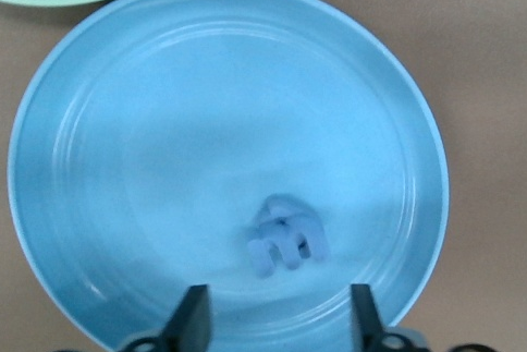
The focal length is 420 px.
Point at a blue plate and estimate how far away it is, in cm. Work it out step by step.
Pixel: (207, 97)
Edge pixels: (22, 101), (436, 259)
Size in the image = √((436 - 22)² + (259 - 101)²) = 443 px
Actual size ≈ 19.5 cm
Depth = focal length × actual size / size in the image = 420 × 19.5 / 443 = 18.5 cm
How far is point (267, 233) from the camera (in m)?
0.212
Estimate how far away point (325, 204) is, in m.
0.212
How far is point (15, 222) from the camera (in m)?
0.193
